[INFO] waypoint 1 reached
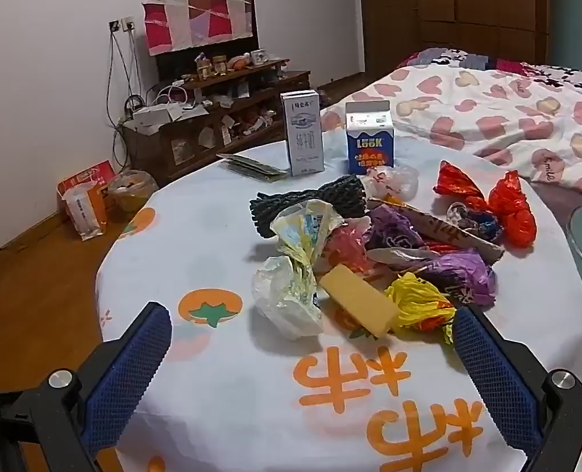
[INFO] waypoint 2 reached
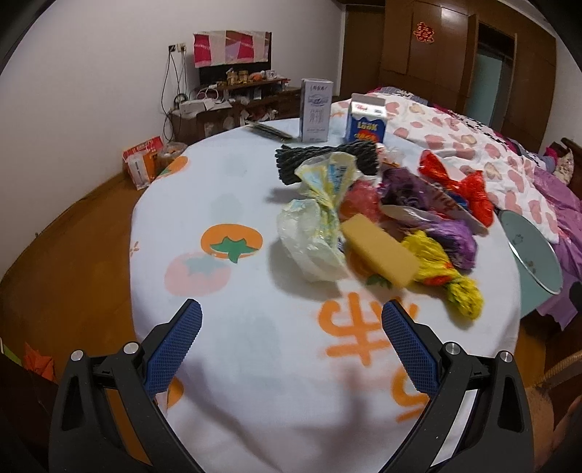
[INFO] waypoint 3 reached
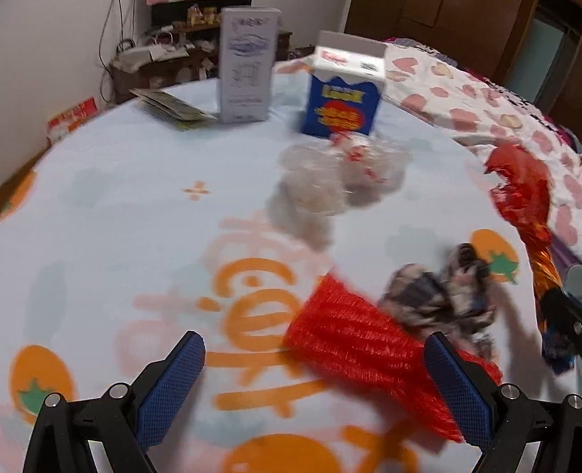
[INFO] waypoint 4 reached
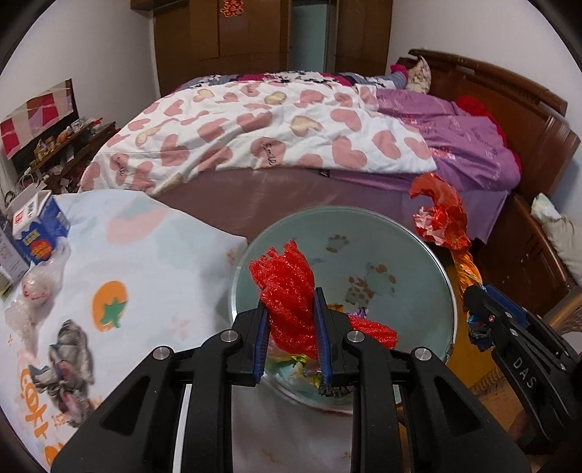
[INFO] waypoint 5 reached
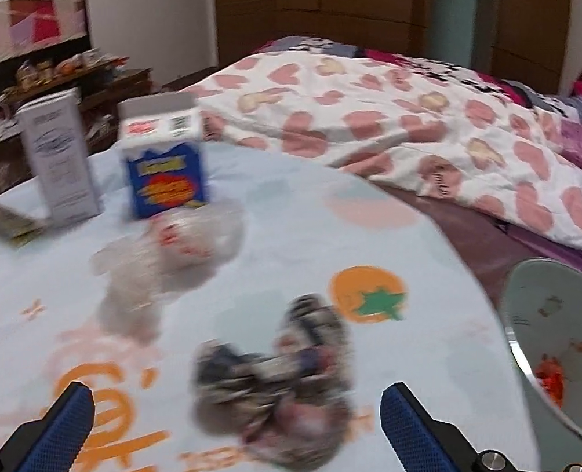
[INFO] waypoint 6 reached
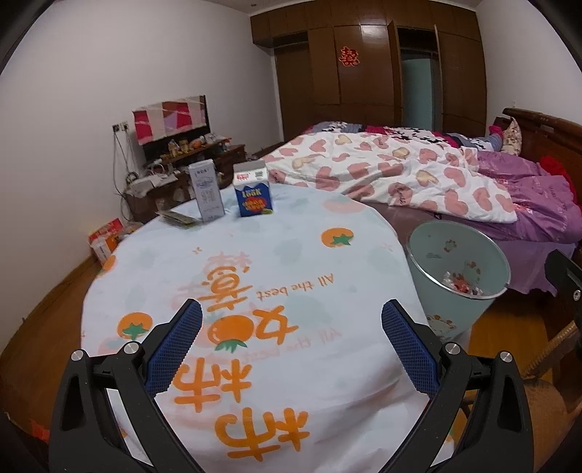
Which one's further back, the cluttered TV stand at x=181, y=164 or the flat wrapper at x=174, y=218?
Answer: It's the cluttered TV stand.
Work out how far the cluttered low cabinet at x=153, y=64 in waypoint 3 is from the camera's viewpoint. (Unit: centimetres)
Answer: About 120.6 centimeters from the camera.
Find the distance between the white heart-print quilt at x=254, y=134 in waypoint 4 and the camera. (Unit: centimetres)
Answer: 62.3 centimeters or so.
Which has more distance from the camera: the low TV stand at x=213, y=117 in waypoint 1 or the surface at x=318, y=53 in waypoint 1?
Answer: The surface at x=318, y=53 in waypoint 1 sits farther back.
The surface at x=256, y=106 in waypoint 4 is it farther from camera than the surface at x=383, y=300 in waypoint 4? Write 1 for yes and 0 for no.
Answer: 1
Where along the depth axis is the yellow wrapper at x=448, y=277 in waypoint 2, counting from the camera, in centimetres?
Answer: Roughly 16.1 centimeters.
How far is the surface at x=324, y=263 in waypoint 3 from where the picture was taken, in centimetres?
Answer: Estimated at 16.9 centimeters.
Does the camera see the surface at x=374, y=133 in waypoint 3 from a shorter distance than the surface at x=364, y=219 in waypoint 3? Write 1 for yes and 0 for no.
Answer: 0
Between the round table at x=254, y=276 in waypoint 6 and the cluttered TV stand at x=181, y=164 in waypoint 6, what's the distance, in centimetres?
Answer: Around 200.6 centimeters.
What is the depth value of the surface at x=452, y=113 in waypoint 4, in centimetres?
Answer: Somewhere near 87.7 centimeters.
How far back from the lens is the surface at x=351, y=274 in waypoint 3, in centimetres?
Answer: Depth: 16.6 centimeters.
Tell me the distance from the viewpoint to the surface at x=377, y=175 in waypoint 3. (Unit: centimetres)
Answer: 19.6 centimeters.
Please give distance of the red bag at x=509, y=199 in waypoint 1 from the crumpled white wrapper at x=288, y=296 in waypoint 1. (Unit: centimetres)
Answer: Best guess: 27.1 centimeters.
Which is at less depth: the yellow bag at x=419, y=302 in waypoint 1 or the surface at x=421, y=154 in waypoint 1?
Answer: Going with the yellow bag at x=419, y=302 in waypoint 1.
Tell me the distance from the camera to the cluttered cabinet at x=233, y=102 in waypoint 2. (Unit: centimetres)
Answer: It's roughly 161.2 centimeters from the lens.
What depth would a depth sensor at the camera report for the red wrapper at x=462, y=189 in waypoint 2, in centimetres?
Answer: The camera is 26.3 centimeters from the red wrapper at x=462, y=189 in waypoint 2.
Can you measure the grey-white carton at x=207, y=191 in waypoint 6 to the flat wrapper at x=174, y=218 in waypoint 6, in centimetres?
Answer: About 10.5 centimeters.
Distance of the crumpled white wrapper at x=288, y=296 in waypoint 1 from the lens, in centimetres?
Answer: The crumpled white wrapper at x=288, y=296 in waypoint 1 sits about 28.0 centimeters away.
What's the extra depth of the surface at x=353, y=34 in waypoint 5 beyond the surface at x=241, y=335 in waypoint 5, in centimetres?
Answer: Close to 260.3 centimeters.
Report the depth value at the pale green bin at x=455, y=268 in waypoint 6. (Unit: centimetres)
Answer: 41.5 centimeters, roughly.
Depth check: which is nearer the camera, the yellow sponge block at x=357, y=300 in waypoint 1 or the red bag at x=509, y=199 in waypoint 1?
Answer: Pretty sure it's the yellow sponge block.
